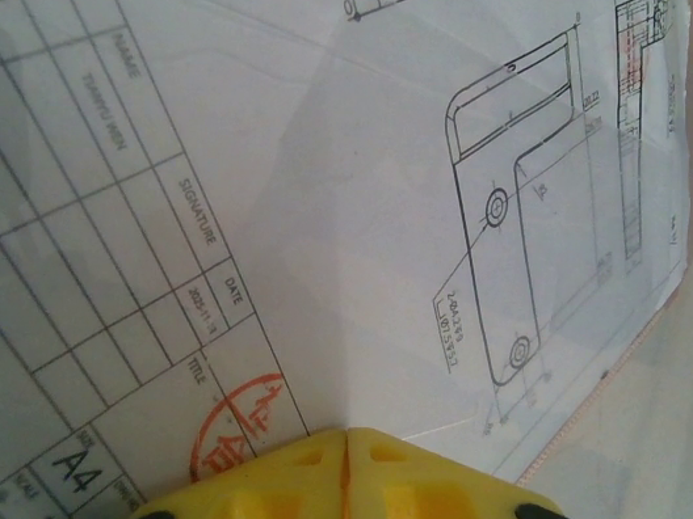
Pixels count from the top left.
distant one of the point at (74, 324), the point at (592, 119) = the point at (592, 119)
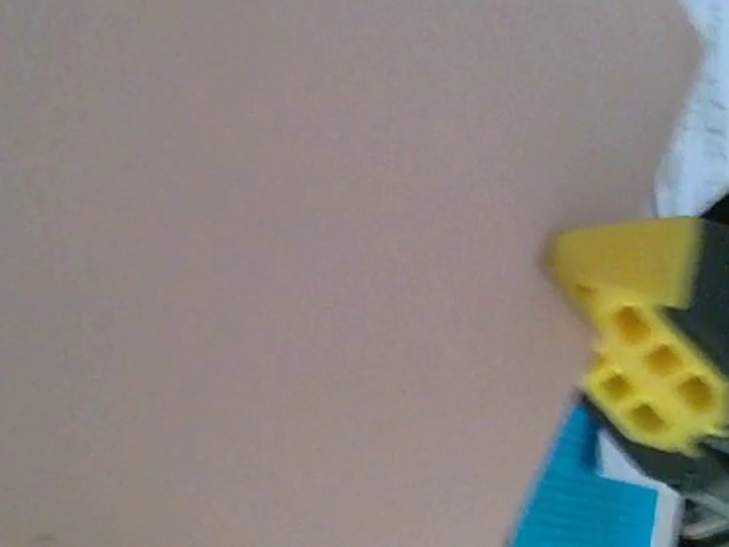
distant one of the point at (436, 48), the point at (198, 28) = the point at (436, 48)
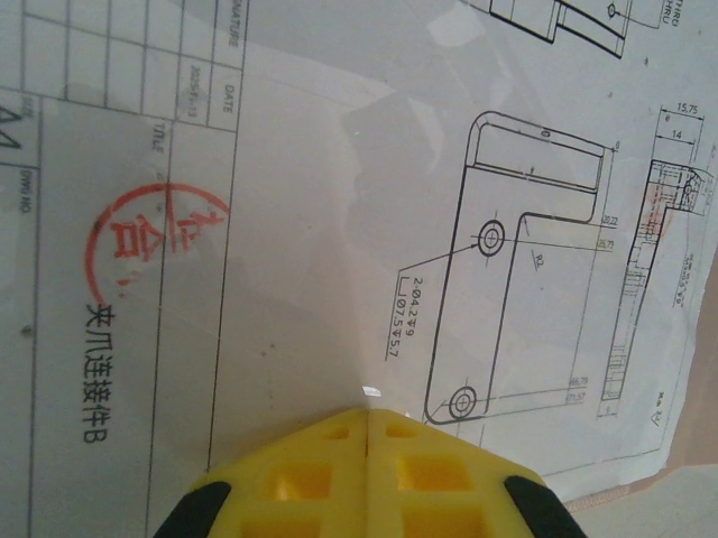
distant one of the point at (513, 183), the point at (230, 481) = the point at (513, 183)
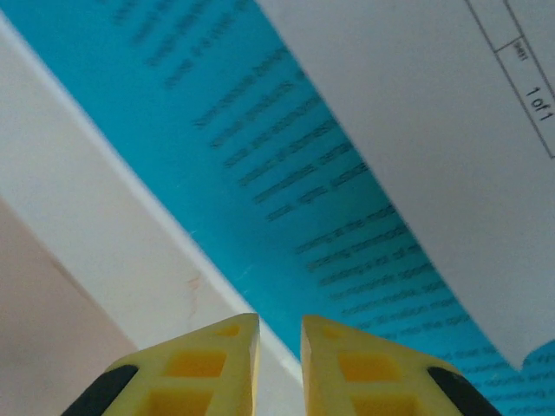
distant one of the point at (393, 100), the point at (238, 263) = the point at (238, 263)
